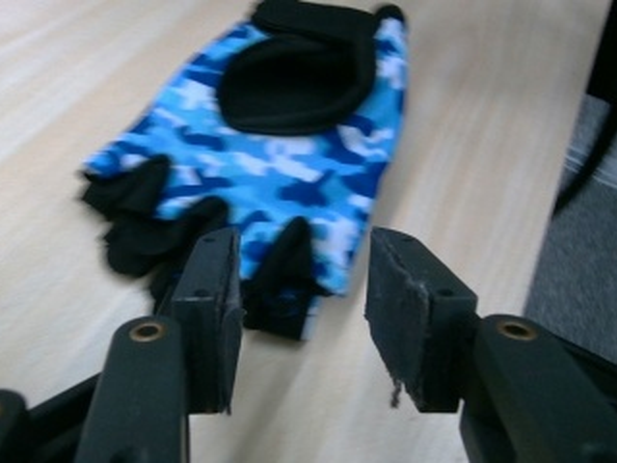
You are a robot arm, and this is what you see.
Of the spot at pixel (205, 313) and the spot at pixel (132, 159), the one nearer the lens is the spot at pixel (205, 313).
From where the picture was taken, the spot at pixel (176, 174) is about 0.135 m away.
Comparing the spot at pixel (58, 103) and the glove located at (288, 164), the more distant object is the spot at pixel (58, 103).
